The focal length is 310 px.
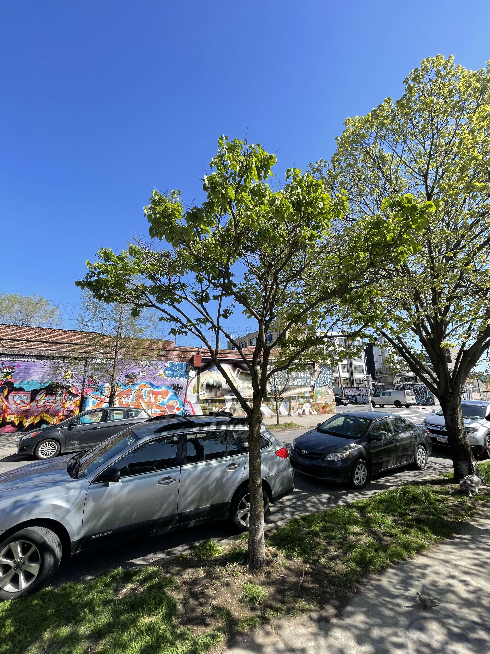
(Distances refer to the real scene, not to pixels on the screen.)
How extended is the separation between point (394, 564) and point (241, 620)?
2114 millimetres

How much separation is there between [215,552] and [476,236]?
7.69m

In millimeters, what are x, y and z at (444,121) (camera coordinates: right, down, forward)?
(4457, -4580, 6871)

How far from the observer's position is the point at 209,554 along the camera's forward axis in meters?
3.83

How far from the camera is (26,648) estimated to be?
7.84 ft

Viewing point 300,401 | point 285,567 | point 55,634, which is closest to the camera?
point 55,634

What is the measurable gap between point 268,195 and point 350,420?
254 inches

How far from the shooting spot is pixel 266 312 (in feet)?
13.3

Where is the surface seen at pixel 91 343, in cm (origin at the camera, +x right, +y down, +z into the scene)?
(-711, 75, 1424)

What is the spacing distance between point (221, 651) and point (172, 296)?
12.6 feet

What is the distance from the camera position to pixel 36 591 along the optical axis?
10.1 ft

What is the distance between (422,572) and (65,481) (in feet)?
14.1

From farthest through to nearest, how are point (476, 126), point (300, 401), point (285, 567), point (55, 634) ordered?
1. point (300, 401)
2. point (476, 126)
3. point (285, 567)
4. point (55, 634)

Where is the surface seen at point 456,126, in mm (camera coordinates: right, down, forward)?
(4722, -4469, 6852)

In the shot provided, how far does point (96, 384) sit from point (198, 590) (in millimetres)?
14911

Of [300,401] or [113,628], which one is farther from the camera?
[300,401]

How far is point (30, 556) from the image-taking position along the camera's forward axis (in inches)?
124

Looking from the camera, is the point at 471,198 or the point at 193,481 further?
the point at 471,198

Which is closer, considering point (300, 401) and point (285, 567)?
point (285, 567)

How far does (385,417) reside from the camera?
8.02 m

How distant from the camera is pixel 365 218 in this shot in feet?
16.4

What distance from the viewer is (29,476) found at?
12.3 ft

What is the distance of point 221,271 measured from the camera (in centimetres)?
439
